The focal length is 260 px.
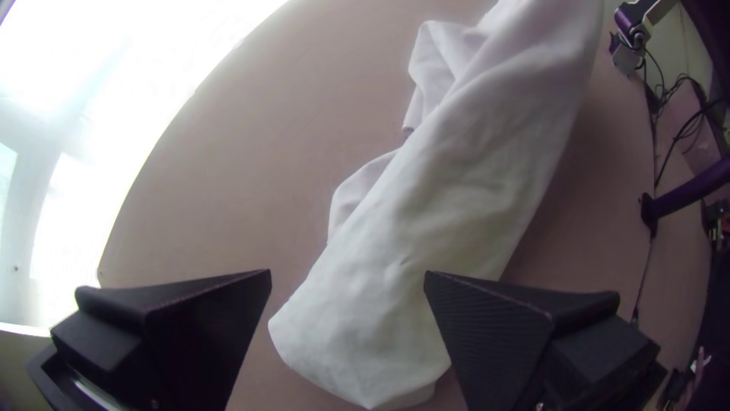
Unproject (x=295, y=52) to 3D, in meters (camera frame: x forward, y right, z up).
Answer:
(0.345, -0.078, 0.242)

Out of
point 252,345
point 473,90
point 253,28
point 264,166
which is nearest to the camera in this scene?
point 473,90

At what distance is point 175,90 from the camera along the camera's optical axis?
0.42m

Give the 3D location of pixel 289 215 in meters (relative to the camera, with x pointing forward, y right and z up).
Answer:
(0.273, -0.060, -0.005)

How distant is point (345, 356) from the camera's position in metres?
0.16

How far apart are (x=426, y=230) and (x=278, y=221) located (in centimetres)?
17.3

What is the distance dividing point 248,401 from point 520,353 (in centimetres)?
29.7

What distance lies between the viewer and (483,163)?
149 millimetres

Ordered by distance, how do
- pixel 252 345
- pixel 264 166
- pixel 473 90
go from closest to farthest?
pixel 473 90, pixel 252 345, pixel 264 166

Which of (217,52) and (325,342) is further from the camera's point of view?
(217,52)

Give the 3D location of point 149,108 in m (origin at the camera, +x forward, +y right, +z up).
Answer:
(0.422, -0.432, 0.224)

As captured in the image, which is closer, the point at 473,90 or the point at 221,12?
the point at 473,90

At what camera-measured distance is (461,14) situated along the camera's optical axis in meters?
0.31

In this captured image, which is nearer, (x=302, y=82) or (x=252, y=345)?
(x=252, y=345)

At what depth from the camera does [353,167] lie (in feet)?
0.90

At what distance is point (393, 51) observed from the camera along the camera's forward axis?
310mm

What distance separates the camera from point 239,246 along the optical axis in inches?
10.86

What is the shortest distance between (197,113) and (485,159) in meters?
0.41

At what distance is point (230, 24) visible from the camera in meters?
0.43

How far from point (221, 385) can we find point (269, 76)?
38.3 cm

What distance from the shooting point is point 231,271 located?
0.27 metres

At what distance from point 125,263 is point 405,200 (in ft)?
1.46

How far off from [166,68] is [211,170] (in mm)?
344
